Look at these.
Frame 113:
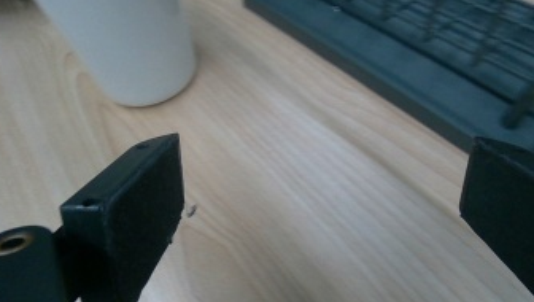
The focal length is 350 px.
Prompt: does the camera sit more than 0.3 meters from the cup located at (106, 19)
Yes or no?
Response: No.

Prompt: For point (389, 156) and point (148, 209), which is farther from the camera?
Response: Point (389, 156), I'd say.

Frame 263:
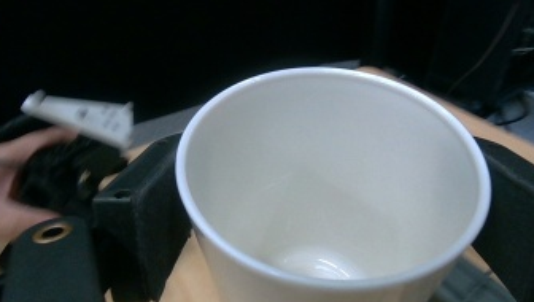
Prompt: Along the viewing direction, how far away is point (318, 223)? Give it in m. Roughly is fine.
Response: 0.14 meters or so.

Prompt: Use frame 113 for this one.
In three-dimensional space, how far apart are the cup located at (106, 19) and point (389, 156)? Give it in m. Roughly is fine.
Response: Estimated: 0.16 meters.

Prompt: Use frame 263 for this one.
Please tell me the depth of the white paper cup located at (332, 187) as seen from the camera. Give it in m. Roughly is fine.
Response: Around 0.13 meters.

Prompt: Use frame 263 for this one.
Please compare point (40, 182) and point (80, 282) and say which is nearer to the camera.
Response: Point (80, 282), by the look of it.

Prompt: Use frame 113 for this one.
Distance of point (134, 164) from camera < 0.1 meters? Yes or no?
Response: Yes.

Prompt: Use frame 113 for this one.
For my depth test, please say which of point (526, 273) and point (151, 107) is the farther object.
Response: Point (151, 107), I'd say.

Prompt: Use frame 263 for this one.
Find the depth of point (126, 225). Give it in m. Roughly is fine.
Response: 0.07 meters, roughly.

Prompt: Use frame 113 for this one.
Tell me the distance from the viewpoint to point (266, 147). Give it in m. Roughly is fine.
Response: It's 0.20 meters away.

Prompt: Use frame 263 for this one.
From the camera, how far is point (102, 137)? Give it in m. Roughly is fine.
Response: 0.26 meters from the camera.

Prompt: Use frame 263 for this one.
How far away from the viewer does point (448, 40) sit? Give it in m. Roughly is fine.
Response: It's 1.26 meters away.

